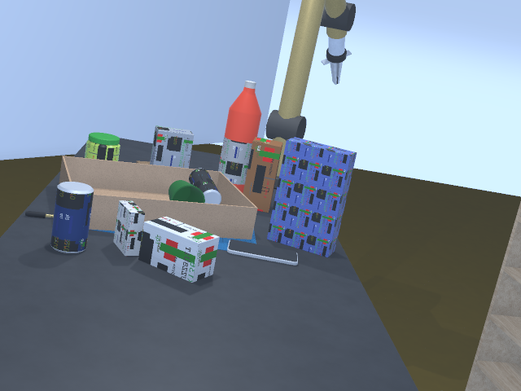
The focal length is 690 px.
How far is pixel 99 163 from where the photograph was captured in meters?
1.691

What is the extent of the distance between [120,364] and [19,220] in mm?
577

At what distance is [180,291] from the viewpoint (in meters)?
1.214

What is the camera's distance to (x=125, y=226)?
1.323 meters

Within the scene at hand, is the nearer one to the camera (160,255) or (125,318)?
(125,318)

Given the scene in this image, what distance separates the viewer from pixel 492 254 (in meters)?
4.396

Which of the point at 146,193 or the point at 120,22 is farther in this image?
the point at 120,22

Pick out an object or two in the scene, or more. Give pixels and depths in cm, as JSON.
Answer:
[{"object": "bottle", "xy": [240, 135], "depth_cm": 182.2}, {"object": "can", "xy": [72, 217], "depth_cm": 126.1}]

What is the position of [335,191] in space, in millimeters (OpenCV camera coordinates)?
(163, -8, 1503)

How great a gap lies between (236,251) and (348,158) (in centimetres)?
31.0

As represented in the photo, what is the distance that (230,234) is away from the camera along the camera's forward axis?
1.536 meters

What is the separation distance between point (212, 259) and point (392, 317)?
198.1 cm

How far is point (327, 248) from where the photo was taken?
60.35 inches

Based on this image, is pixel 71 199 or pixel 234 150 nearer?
pixel 71 199

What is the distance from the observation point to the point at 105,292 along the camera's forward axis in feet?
3.775

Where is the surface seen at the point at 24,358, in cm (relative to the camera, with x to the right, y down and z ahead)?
(-31.0, 21.5, 91.1)

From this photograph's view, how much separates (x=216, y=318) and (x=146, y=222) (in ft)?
0.853

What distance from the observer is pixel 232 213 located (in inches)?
59.92
